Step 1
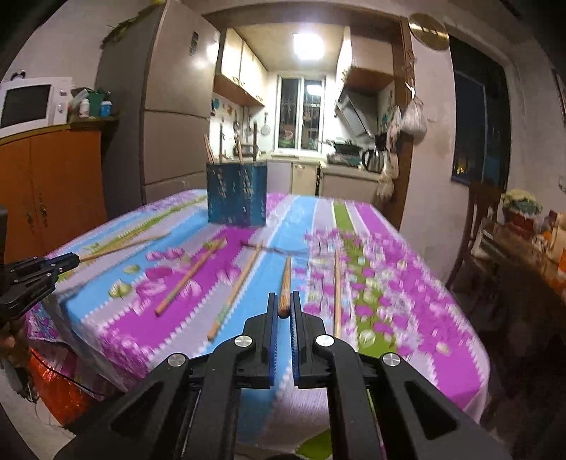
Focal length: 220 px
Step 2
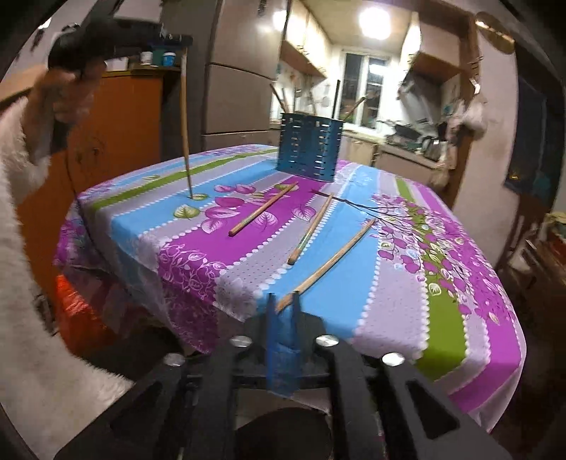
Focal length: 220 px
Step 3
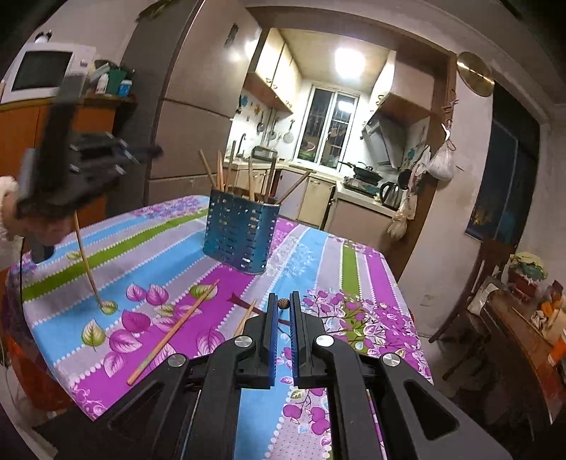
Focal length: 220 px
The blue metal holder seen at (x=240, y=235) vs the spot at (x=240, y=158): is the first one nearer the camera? yes
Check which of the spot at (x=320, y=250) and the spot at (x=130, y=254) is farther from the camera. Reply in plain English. Looks like the spot at (x=320, y=250).
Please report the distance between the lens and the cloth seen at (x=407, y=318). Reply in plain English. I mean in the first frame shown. About 0.214 metres from the camera.
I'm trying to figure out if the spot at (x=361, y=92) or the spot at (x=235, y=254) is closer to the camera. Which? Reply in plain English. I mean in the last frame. The spot at (x=235, y=254) is nearer the lens.
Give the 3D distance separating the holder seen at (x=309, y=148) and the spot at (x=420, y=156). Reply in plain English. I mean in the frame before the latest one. roughly 1.577 metres
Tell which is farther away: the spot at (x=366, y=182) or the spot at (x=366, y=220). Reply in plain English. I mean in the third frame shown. the spot at (x=366, y=182)
